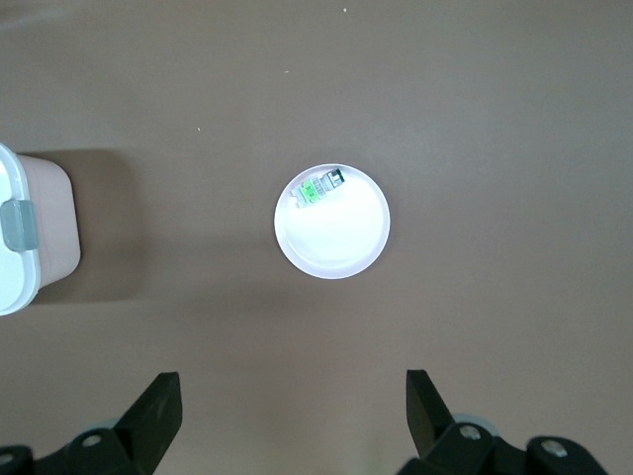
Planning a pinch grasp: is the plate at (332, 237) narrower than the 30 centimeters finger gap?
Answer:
Yep.
